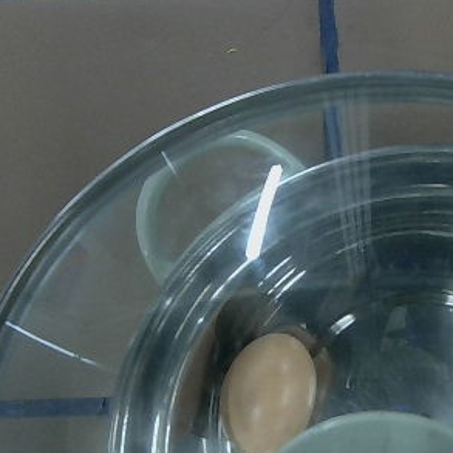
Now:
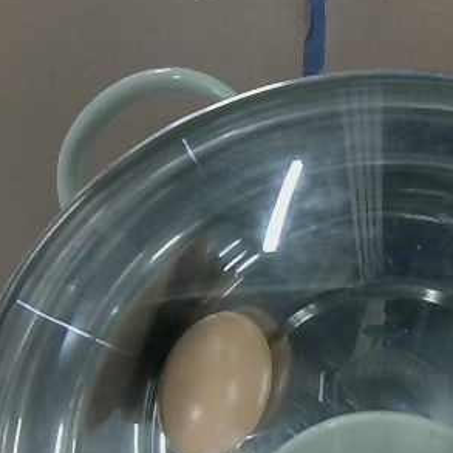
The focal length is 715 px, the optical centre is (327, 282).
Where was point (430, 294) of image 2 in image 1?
[450, 299]
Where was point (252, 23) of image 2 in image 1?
[275, 73]
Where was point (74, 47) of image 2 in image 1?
[120, 104]
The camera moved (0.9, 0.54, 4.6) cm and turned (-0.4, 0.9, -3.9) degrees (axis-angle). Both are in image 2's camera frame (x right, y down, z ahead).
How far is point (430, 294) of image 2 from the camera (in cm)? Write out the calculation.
In image 1: (450, 299)
Lens distortion: small
Without the rotation = (450, 299) rotated by (0.4, -0.9, 3.9) degrees = (437, 302)
Disparity in y = 302 - 294 = 8 px, too small to triangulate
Estimated depth: about 27.6 cm
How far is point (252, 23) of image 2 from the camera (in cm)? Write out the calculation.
In image 1: (275, 73)
Lens distortion: small
Without the rotation = (275, 73) rotated by (0.4, -0.9, 3.9) degrees = (278, 64)
Disparity in y = 64 - 23 = 41 px
Pixels from centre = 64 - 282 = -218 px
Depth = (focal length * move down - pixels from centre * move ahead) / disparity = (715 * 0.54 - (-218) * 4.6) / 41 = (386.1 - (-1002.8)) / 41 = 1388.9 / 41 = 33.9 cm
